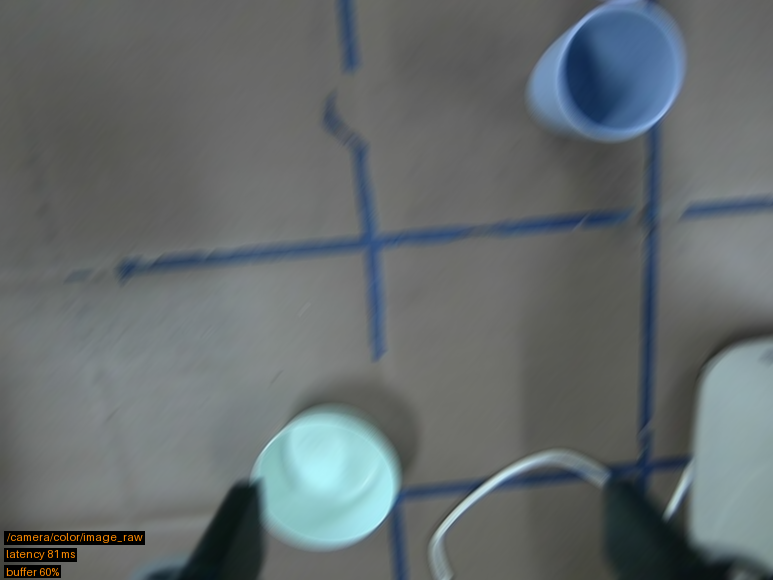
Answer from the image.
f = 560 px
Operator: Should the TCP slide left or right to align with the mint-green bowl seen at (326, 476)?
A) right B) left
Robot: B)
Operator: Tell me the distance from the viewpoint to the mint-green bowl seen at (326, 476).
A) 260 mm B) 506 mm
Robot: B)
